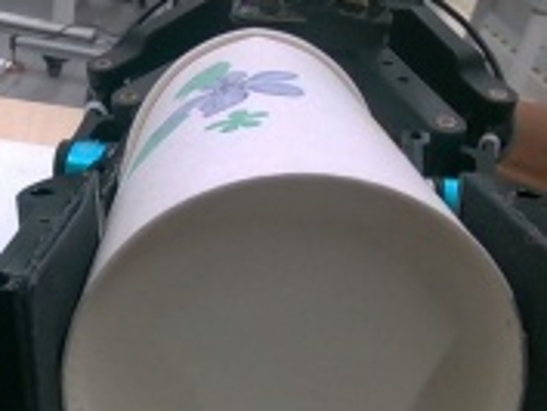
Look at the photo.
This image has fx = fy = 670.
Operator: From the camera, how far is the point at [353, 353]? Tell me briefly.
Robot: About 3.2 inches from the camera.
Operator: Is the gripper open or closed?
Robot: Partly open, around a cup
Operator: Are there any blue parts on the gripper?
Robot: Yes, there are bright blue parts on both sides of the gripper.
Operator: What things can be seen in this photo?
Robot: A paper cup, black gripper parts, a table and the floor
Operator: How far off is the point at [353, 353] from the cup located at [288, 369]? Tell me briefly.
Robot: 0.3 inches or so.
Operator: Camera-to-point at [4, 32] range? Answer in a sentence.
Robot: The camera is 99.9 inches from the point at [4, 32].
